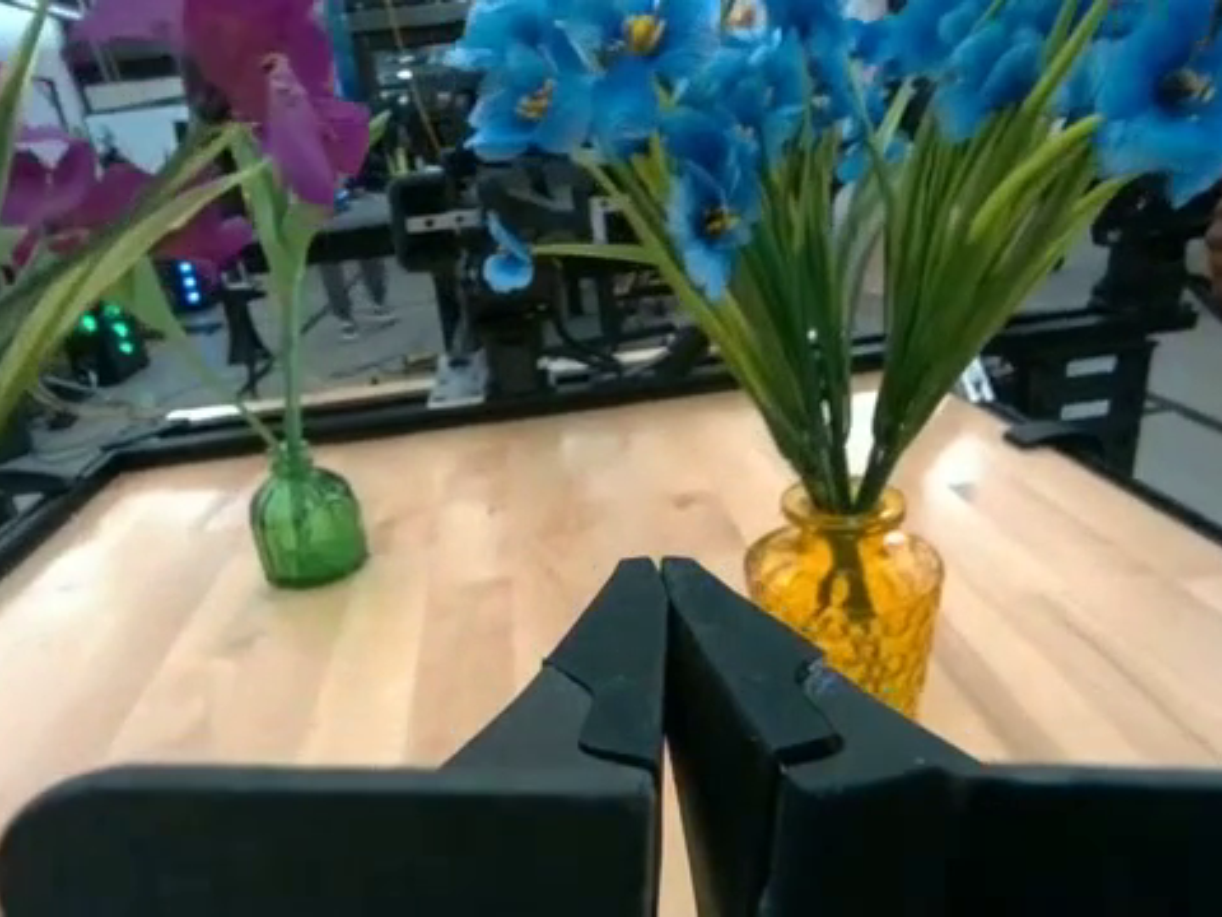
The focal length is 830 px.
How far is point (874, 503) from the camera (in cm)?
30.0
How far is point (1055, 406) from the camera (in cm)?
78.6
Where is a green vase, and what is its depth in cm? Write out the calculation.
Pixel: (304, 508)
Edges: (293, 458), (318, 583)
Size in pixels = √((318 - 293)² + (583 - 458)²) = 127 px
Physical size ≈ 7.7 cm
Distance from the camera = focal length · physical size / size in pixels = 830 · 7.7 / 127 = 50.3 cm
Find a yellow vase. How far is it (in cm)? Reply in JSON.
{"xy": [846, 574], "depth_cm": 29.6}
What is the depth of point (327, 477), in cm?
51.4
